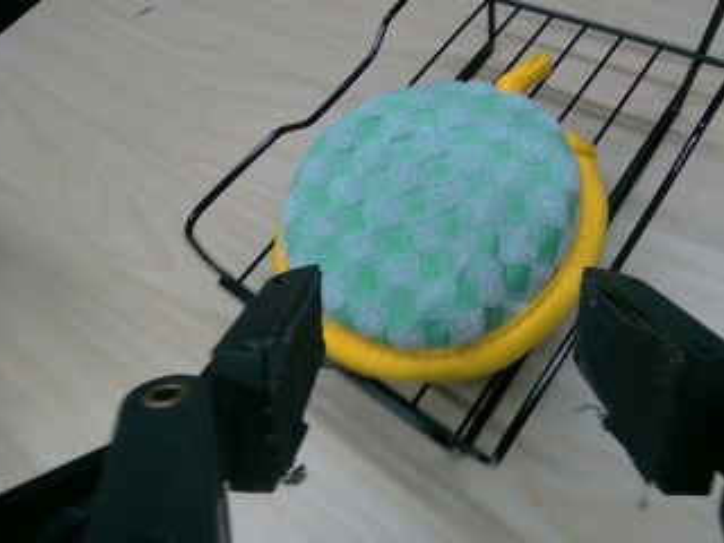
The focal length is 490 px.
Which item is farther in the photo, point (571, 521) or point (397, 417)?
point (397, 417)

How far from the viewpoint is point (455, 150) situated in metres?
0.16

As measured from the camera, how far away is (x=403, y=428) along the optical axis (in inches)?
7.65

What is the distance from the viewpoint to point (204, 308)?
0.25 metres

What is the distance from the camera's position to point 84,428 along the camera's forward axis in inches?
9.22

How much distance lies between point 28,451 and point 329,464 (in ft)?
0.47

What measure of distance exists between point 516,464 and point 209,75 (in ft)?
0.96

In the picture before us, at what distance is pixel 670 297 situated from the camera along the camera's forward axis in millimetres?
189

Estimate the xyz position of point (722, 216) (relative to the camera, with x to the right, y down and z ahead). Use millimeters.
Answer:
(156, -24, 198)

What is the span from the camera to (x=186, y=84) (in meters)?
0.33

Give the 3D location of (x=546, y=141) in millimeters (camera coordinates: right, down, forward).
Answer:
(60, -42, 154)

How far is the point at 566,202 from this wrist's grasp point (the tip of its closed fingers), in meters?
0.06

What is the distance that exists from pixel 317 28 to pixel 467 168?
21.8 centimetres

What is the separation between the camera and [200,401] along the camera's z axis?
0.07 metres

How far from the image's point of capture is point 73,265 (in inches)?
11.11

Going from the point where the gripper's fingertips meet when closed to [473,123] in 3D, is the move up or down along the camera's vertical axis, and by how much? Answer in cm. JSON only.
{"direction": "up", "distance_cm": 5.6}

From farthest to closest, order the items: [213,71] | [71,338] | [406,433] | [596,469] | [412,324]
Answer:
[213,71] → [71,338] → [406,433] → [596,469] → [412,324]

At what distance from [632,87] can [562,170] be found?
0.429 feet

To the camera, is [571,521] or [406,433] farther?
[406,433]

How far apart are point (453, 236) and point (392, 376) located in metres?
0.05

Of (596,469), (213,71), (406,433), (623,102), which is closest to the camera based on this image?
(596,469)

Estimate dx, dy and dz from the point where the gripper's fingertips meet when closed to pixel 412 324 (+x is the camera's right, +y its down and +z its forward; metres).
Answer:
(-0.004, 0.009, 0.035)

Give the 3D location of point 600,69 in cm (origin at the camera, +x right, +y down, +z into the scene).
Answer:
(12.7, -10.8, 24.9)

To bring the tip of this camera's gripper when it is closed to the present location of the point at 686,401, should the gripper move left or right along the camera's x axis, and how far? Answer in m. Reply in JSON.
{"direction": "right", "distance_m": 0.026}

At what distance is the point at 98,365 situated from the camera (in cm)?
24.8

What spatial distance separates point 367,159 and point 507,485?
0.13 m
